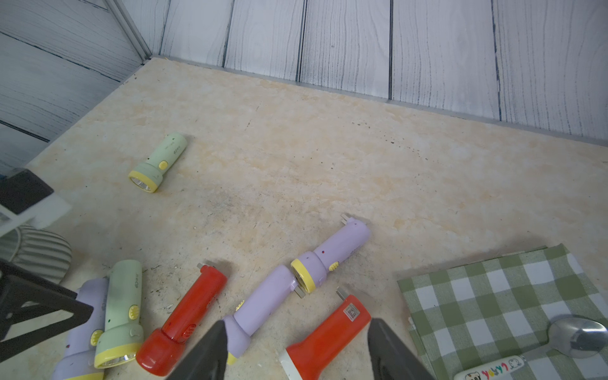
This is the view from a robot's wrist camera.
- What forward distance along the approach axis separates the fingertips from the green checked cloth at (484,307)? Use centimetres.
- About 11.9 cm, forward only.
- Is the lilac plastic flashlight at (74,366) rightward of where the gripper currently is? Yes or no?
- No
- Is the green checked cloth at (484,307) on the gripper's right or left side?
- Should be right.
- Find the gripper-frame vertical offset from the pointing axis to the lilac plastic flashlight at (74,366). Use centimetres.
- Go 18.6 cm down.
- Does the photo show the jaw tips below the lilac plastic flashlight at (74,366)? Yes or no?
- No.
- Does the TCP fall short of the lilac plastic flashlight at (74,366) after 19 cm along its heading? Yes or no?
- No
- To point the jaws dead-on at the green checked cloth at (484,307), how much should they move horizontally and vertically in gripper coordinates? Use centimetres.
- It's 22.5 cm right and 13.6 cm down in the gripper's frame.
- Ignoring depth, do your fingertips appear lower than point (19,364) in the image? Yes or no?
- No.
